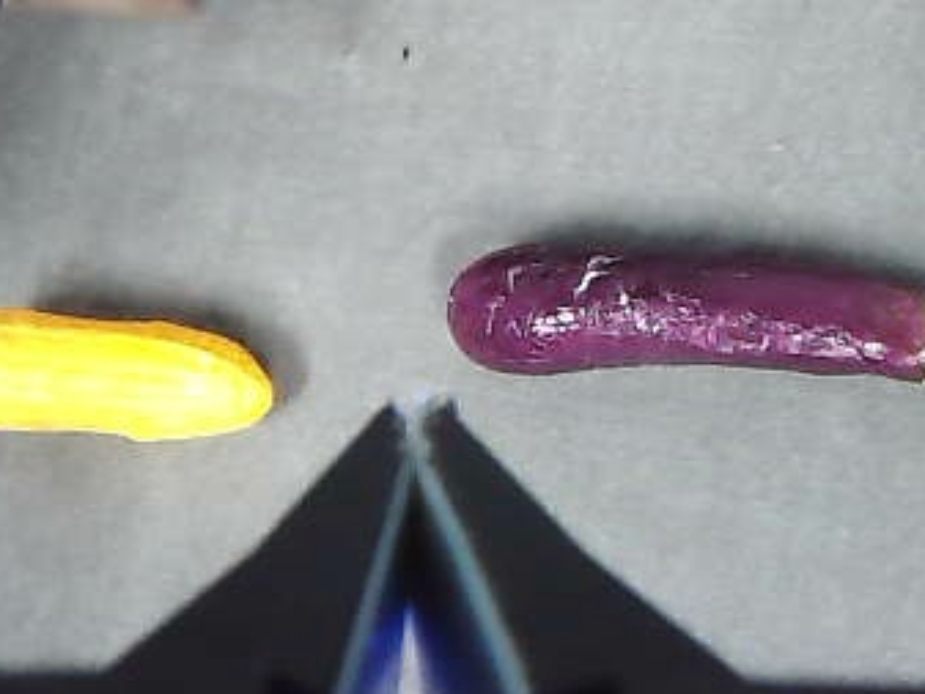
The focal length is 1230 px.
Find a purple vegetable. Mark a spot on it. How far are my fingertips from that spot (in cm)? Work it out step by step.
Where the fingertips would meet: at (424, 432), depth ≈ 13.4 cm
Purple vegetable: at (533, 308), depth ≈ 37.8 cm
Forward = object depth - fingertip depth = 37.8 - 13.4 = 24.4 cm
Right of the fingertips ≈ 3.3 cm
Down from the fingertips ≈ 0.9 cm
Straight-line distance = √(forward² + right² + down²) = √(24.4² + 3.3² + 0.9²) = 24.6 cm
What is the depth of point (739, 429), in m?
0.385
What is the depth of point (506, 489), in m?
0.108
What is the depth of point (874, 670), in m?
0.357
